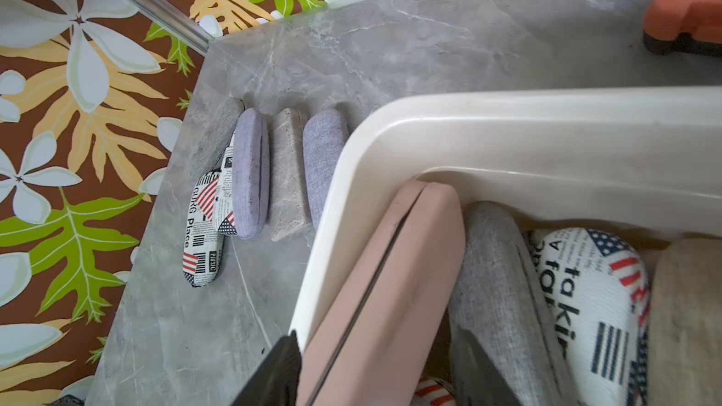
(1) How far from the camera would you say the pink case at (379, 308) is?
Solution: The pink case at (379, 308) sits about 15 centimeters away.
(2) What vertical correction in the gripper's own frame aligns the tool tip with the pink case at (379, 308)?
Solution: For the arm to point straight at the pink case at (379, 308), its up/down shift in the tool frame is 3 centimeters down.
